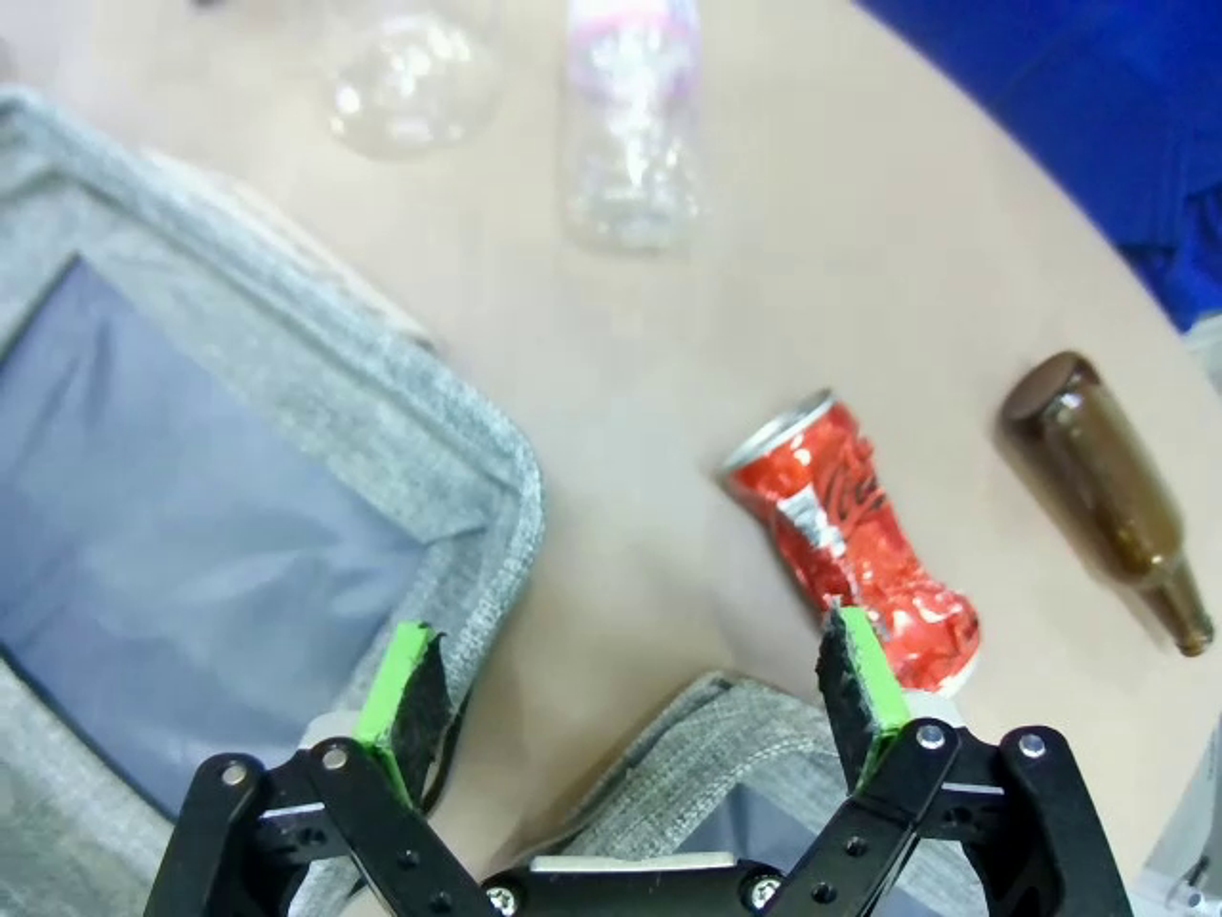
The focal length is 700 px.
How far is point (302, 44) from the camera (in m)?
0.27
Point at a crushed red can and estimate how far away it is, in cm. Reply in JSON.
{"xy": [804, 476], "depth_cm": 22.8}
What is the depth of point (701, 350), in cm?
27.9
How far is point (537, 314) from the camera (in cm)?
27.0
